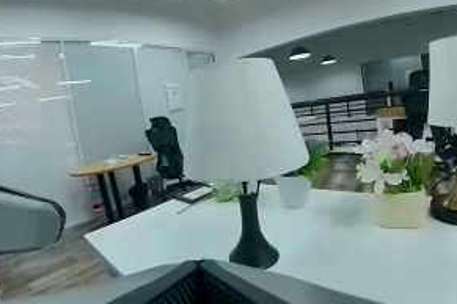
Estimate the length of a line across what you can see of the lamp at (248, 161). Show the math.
Actual size ≈ 16.9 cm
Opposite edges: (186, 158), (302, 165)
Apparent size = √((302 - 186)² + (165 - 158)²) = 116 px
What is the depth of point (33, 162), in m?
2.354
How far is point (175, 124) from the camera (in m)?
3.784
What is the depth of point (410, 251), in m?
0.324
